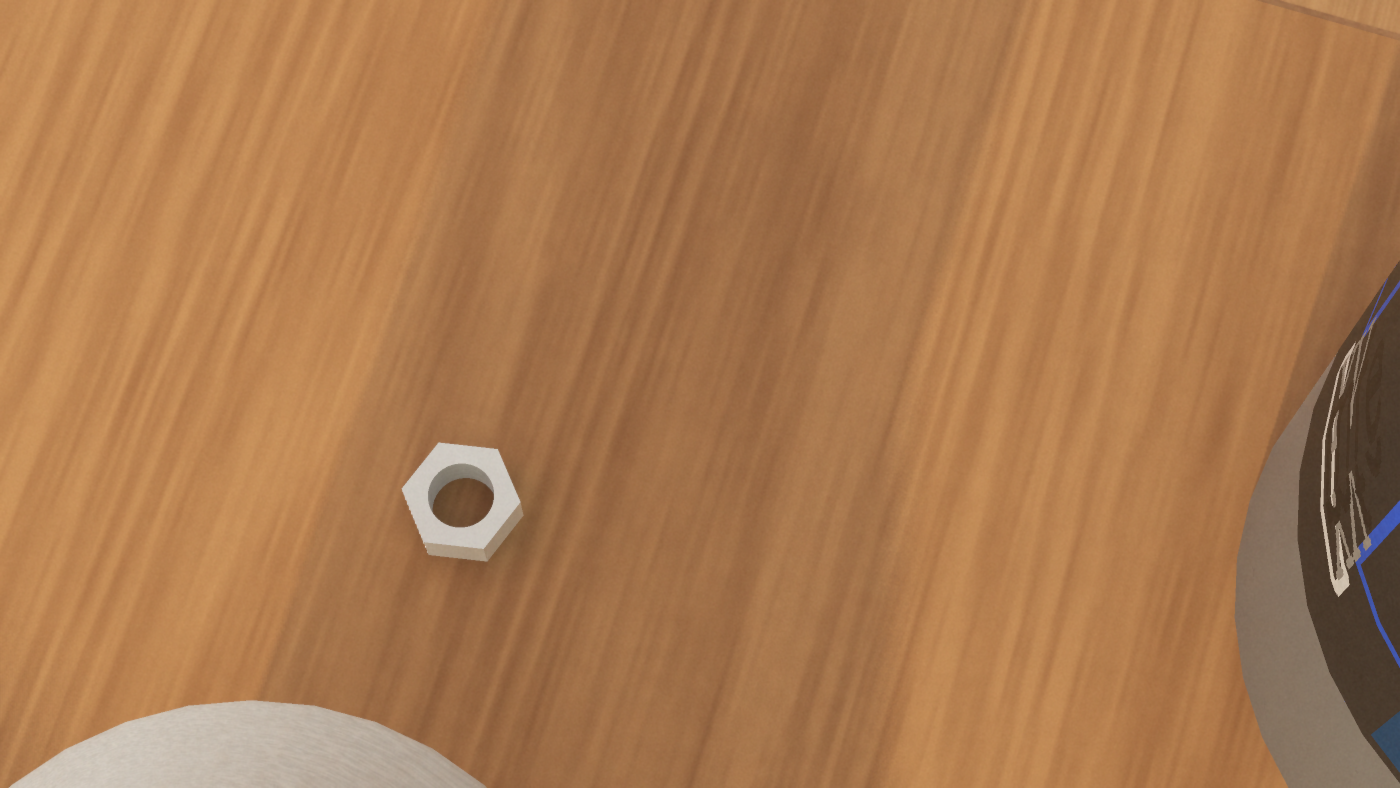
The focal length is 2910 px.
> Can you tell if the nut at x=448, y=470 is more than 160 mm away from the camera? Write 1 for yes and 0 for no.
1
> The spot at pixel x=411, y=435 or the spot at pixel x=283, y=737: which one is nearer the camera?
That's the spot at pixel x=283, y=737.
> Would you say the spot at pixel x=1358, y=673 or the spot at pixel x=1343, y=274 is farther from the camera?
The spot at pixel x=1343, y=274, I'd say.
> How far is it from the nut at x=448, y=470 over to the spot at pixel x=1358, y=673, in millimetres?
Somewhere around 116 mm.
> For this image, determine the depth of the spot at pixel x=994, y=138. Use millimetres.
Around 381 mm.
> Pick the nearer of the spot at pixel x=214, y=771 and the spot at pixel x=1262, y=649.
The spot at pixel x=214, y=771, I think.
